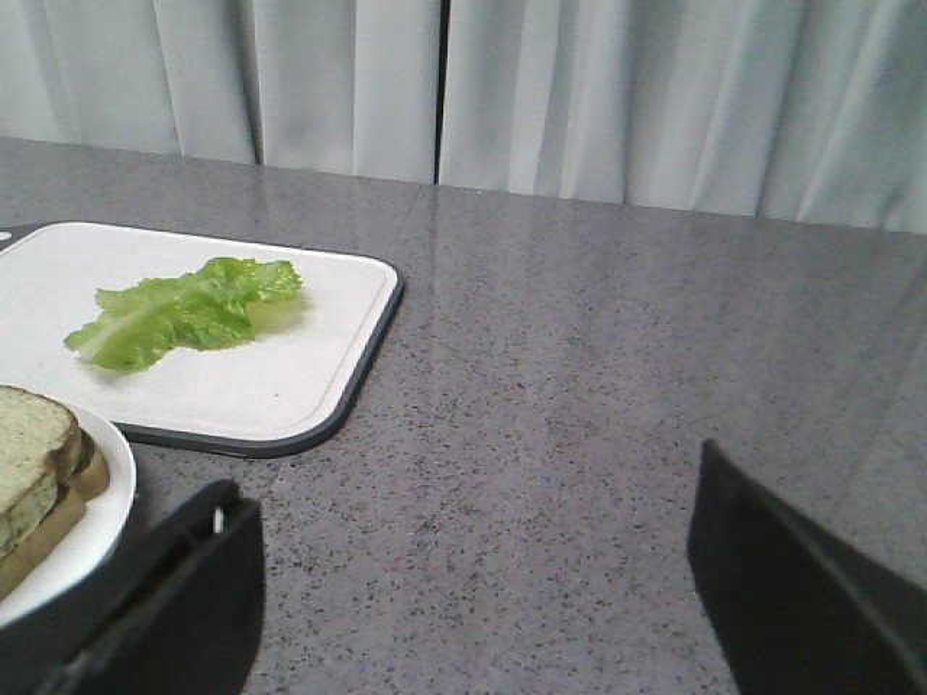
Input: A puck slides from the bread slice at column 39, row 433 horizontally toward the right border of the image. Will it go over the image's central vertical line?
Output: yes
Input: After a horizontal flip of this photo, the bread slice at column 39, row 433 would be on which side of the gripper: right or left?
Output: right
